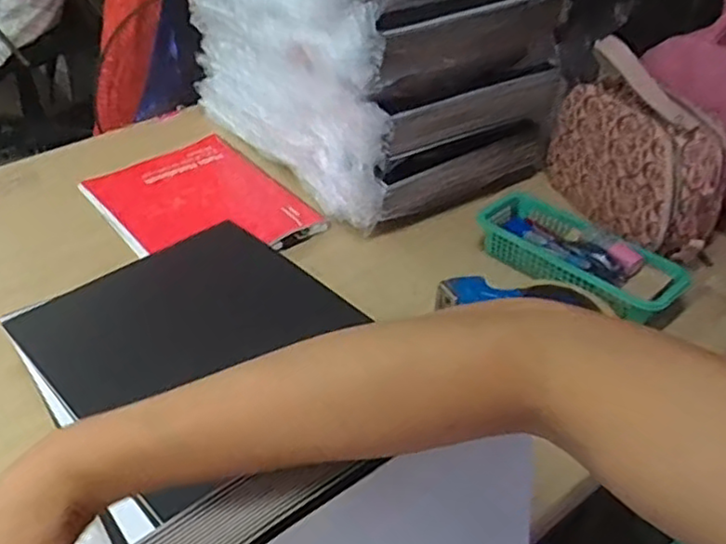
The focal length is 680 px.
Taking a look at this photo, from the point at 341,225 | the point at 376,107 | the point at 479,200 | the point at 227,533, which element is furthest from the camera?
the point at 479,200

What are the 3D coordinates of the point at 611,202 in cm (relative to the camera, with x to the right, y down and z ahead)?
(30.8, -8.6, 87.3)

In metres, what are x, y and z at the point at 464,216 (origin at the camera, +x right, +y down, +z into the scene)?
(0.135, -0.074, 0.928)

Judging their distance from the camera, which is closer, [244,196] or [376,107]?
[376,107]

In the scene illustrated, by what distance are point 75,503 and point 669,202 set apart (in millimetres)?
723

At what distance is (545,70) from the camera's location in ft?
2.85

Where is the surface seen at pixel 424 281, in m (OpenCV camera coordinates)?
(0.073, 0.012, 0.824)

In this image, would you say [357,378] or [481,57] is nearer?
[357,378]

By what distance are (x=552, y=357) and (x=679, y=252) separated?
64.9 cm

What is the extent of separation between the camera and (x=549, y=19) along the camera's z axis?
852mm

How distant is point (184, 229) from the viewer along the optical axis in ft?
2.74

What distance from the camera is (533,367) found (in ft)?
0.93

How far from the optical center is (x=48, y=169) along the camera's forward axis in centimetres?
96.9

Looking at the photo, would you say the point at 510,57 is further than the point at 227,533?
Yes

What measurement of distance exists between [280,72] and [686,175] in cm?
49.2

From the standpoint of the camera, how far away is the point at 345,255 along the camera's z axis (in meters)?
0.84

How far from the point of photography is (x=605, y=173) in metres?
0.87

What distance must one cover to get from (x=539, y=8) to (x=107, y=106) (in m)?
1.24

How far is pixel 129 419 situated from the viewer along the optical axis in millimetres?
279

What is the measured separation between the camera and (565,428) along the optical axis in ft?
0.92

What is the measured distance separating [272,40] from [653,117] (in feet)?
1.51

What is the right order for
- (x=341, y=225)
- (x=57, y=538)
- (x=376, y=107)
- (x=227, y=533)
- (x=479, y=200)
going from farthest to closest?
(x=479, y=200) > (x=341, y=225) > (x=376, y=107) > (x=227, y=533) > (x=57, y=538)

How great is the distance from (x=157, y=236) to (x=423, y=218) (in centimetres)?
34.8
